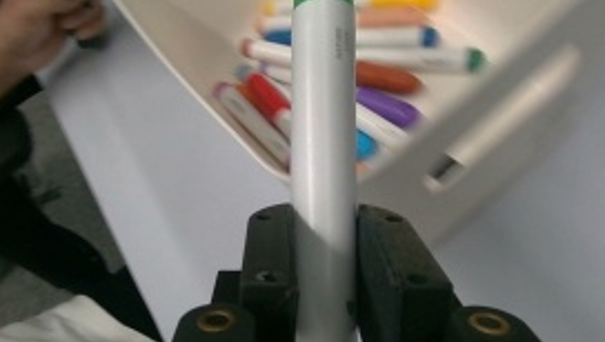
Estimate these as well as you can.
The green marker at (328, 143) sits 9.7 cm from the camera.
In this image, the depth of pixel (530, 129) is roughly 24.5 cm.
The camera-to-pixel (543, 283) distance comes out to 26.9 cm.
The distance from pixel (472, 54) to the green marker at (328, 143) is 26.6 cm.
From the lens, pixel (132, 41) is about 47.8 cm away.
